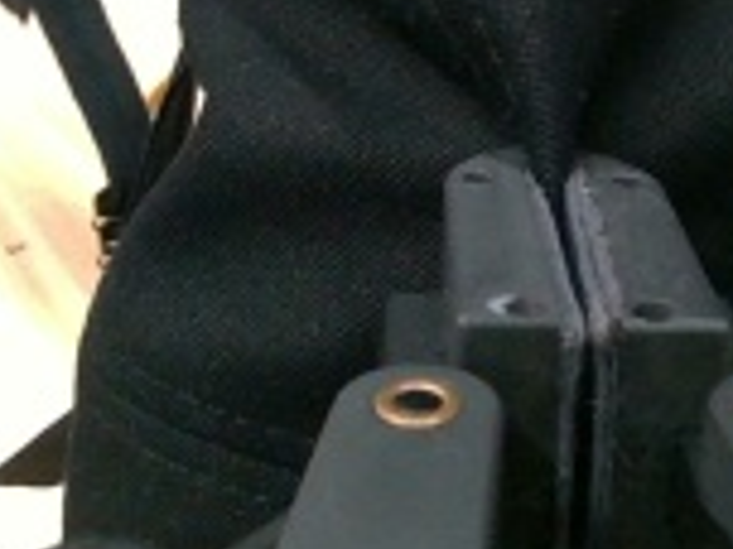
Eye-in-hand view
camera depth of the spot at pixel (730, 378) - 7.3 centimetres.
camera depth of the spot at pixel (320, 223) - 12.1 centimetres.
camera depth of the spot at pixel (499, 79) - 10.9 centimetres.
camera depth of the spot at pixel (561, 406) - 8.1 centimetres.
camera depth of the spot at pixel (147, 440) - 13.6 centimetres.
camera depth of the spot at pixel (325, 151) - 11.9 centimetres.
